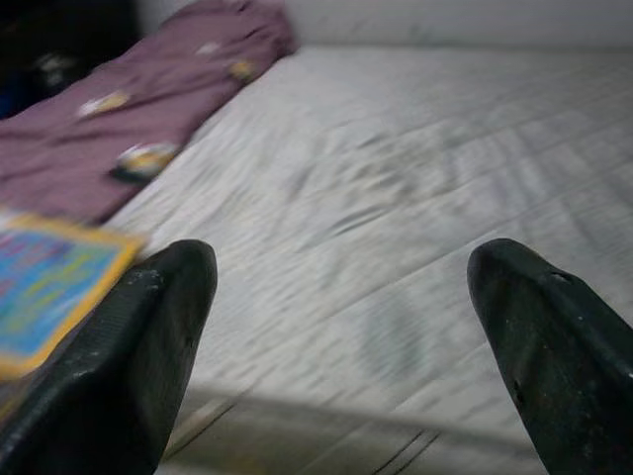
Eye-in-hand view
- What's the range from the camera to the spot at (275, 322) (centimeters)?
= 35.8
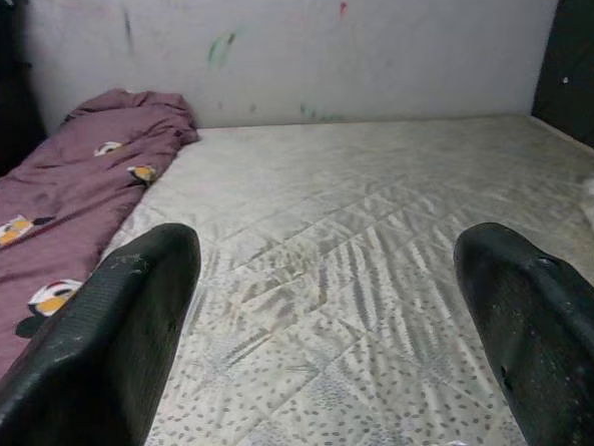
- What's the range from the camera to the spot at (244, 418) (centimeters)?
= 50.0
